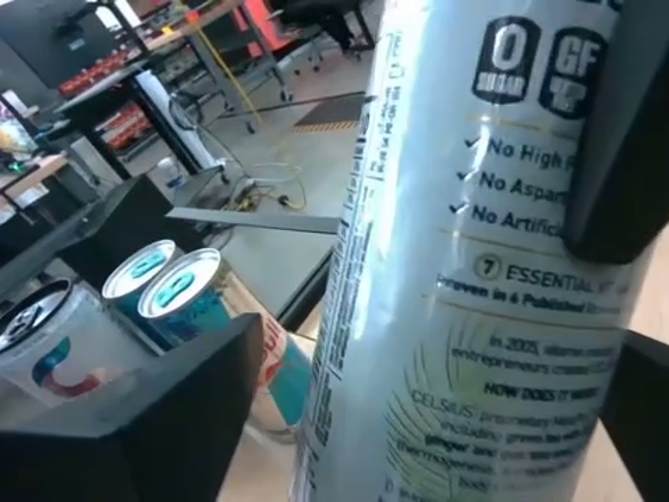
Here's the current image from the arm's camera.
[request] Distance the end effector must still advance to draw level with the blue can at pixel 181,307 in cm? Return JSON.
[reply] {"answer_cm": 11.0}
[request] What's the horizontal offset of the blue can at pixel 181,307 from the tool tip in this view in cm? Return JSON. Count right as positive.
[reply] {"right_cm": -11.1}
